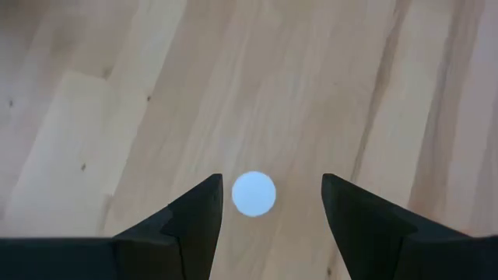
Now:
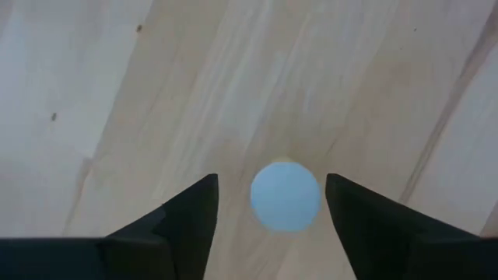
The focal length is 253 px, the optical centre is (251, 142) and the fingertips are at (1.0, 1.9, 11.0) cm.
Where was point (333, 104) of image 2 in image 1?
[288, 136]
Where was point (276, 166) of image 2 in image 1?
[247, 176]
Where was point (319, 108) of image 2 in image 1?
[278, 139]
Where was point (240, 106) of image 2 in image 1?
[223, 146]
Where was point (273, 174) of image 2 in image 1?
[248, 184]
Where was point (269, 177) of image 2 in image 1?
[246, 186]
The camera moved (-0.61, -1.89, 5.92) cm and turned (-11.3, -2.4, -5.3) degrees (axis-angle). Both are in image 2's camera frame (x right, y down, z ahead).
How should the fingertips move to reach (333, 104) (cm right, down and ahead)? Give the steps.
Match in image 1: (288, 136)
Lens distortion: small
Without the rotation = (288, 136) rotated by (11.3, 2.4, 5.3) degrees = (303, 89)
Shift in x = 303 - 333 = -30 px
Pixels from centre = 303 - 251 = 52 px
Depth = (focal length * move right - pixels from centre * move ahead) / shift = (253 * (-0.61) - 52 * 5.92) / (-30) = (-154.33 - 307.84) / (-30) = -462.17 / (-30) = 15.4 cm
Right of the camera = (x - centre x) * depth / focal length = (333 - 251) * 15.4 / 253 = 5.0 cm
Down from the camera = (y - centre y) * depth / focal length = (104 - 142) * 15.4 / 253 = -2.3 cm
From the fingertips = (right, down, depth) - fingertips = (5.0, -2.3, 15.4) - (1.0, 1.9, 11.0) = (4.0, -4.2, 4.4) cm
Between the fingers? no
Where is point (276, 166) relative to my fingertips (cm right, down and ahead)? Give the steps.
Match in image 1: (247, 176)
Lens distortion: small
Without the rotation = (247, 176) rotated by (11.3, 2.4, 5.3) degrees = (257, 126)
Shift in y = 126 - 166 = -40 px
Pixels from centre = 126 - 142 = -16 px
Depth = (focal length * move down - pixels from centre * move ahead) / shift = (253 * (-1.89) - (-16) * 5.92) / (-40) = (-478.17 - (-94.72)) / (-40) = -383.45 / (-40) = 9.6 cm
Right of the camera = (x - centre x) * depth / focal length = (276 - 251) * 9.6 / 253 = 0.9 cm
Down from the camera = (y - centre y) * depth / focal length = (166 - 142) * 9.6 / 253 = 0.9 cm
From the fingertips = (right, down, depth) - fingertips = (0.9, 0.9, 9.6) - (1.0, 1.9, 11.0) = (-0.1, -1.0, -1.4) cm
Between the fingers? maybe
